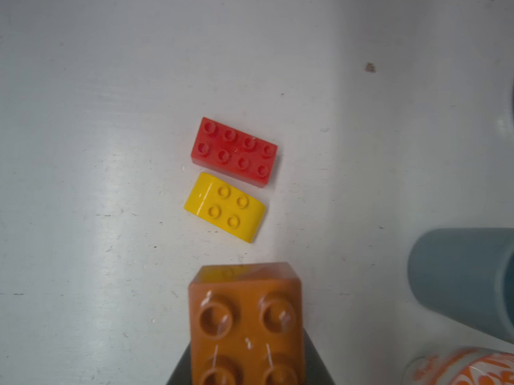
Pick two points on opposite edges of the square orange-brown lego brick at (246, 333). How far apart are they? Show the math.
Physical size ~ 3.3 cm
Opposite edges: (190, 336), (302, 332)
Size in the image = sqrt((302 - 190)**2 + (336 - 332)**2) = 112 px
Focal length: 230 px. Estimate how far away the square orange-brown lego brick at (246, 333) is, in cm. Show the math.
Distance from the camera = focal length * physical size / size in the image = 230 * 3.3 / 112 = 6.8 cm
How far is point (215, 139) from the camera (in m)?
0.183
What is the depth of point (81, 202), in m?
0.183
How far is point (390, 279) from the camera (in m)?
0.214
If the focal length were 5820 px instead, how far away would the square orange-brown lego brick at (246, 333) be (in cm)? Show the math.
Distance from the camera = focal length * physical size / size in the image = 5820 * 3.3 / 112 = 171.5 cm
